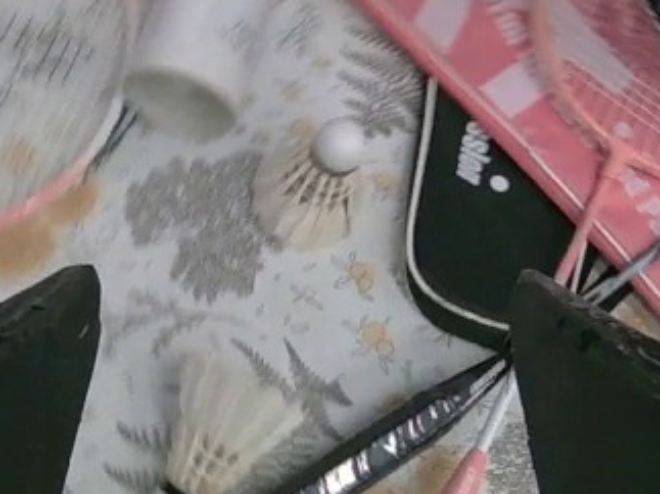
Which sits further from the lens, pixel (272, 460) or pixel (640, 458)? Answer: Pixel (272, 460).
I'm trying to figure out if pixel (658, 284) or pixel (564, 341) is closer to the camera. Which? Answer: Pixel (564, 341).
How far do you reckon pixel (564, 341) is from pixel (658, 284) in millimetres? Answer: 380 millimeters.
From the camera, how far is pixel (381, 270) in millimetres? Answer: 457 millimeters.
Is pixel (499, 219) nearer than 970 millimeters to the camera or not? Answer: Yes.
